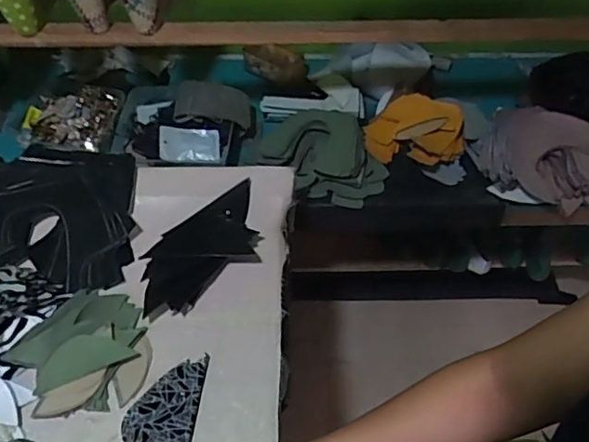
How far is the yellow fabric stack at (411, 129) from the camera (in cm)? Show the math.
Edge pixels: (363, 128), (463, 128)
True span ~ 17.9 cm
Span in the image = 463 - 363 = 100 px
Focal length ~ 550 px
Depth = focal length * true span / span in the image = 550 * 17.9 / 100 = 98.5 cm
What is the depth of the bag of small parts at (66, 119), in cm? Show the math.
Edge pixels: (24, 118), (117, 118)
True span ~ 16.4 cm
Span in the image = 117 - 24 = 93 px
Depth = focal length * true span / span in the image = 550 * 16.4 / 93 = 97.0 cm
